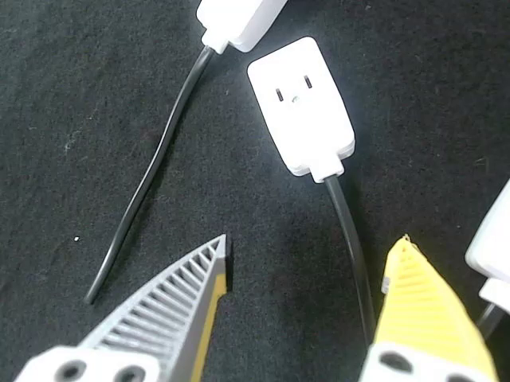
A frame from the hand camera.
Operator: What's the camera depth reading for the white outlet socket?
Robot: 5.6 inches
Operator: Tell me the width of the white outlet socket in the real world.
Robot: 1.2 inches
